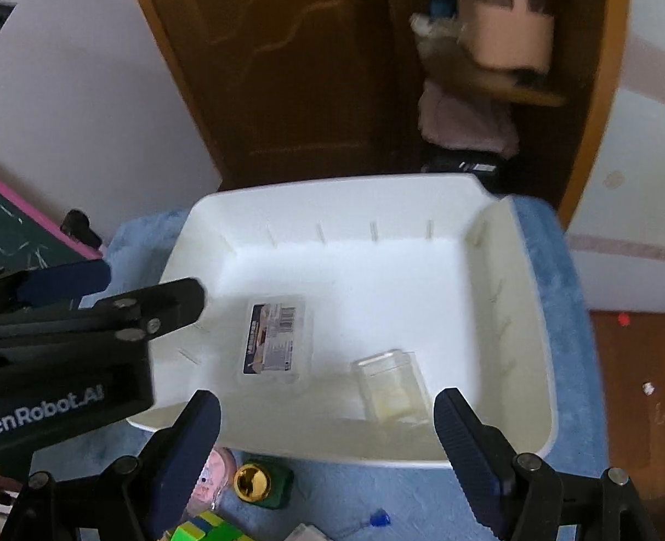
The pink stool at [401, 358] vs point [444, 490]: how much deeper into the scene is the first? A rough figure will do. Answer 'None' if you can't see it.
None

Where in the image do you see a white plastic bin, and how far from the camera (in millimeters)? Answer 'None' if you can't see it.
[527, 300], 216 mm

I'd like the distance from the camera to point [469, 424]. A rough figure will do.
84 mm.

